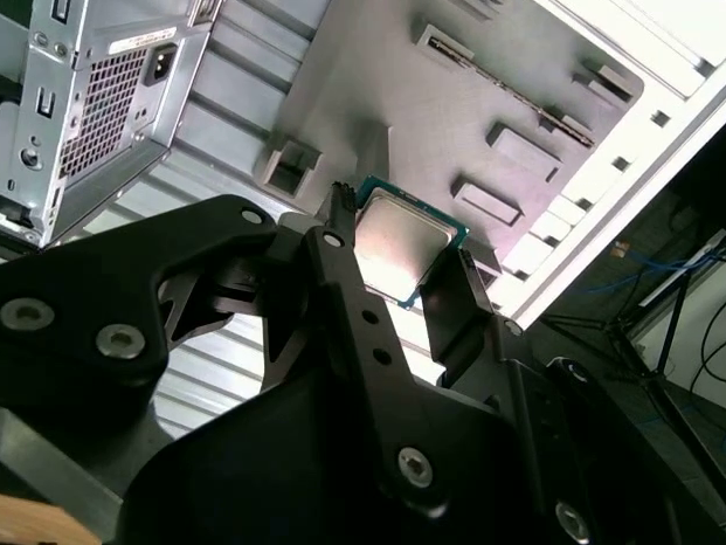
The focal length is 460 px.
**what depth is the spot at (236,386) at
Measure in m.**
0.495

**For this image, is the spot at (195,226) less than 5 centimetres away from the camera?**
no

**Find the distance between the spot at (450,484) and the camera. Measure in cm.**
6.5

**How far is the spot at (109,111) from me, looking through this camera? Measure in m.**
0.256

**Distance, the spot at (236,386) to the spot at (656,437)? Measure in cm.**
191.0

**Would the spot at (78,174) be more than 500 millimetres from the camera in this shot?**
no

